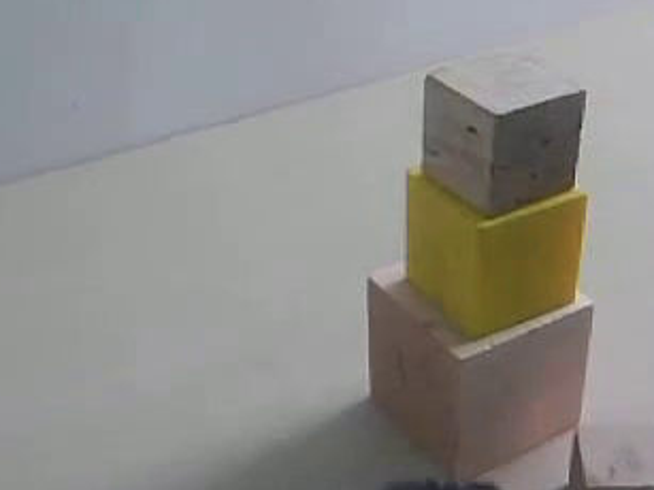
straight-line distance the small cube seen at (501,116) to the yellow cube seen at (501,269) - 7.4 centimetres
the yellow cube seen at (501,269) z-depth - 46.0 centimetres
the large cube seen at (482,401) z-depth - 48.7 centimetres
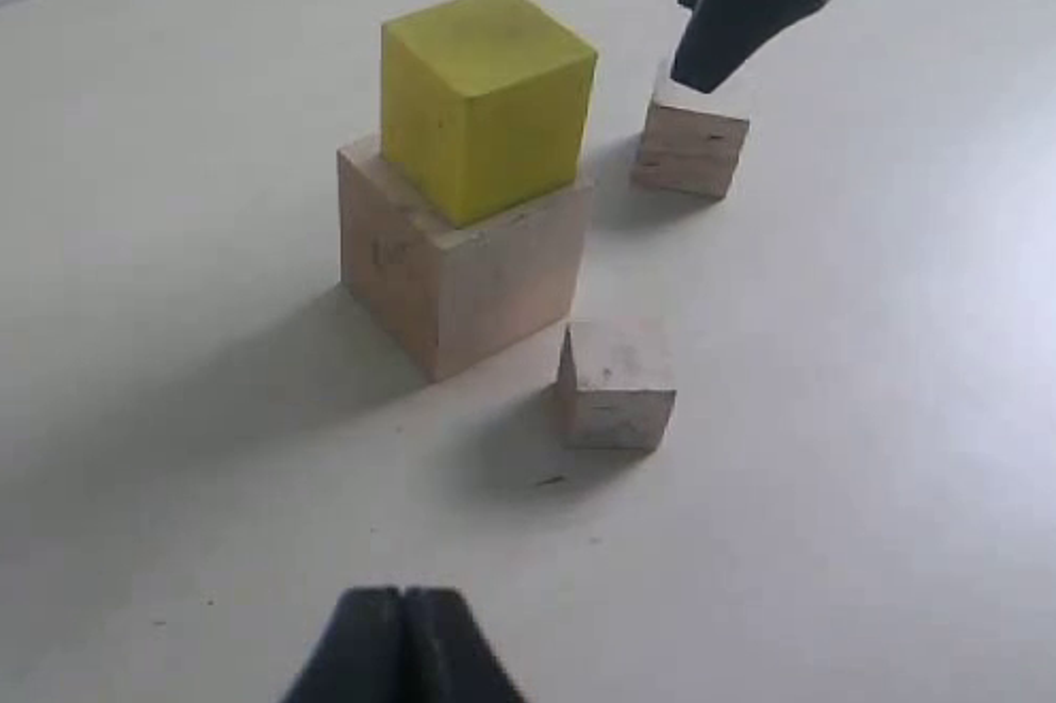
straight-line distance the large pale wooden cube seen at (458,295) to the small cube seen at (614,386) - 7.4 centimetres
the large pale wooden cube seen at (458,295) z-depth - 43.5 centimetres
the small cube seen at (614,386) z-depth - 42.0 centimetres
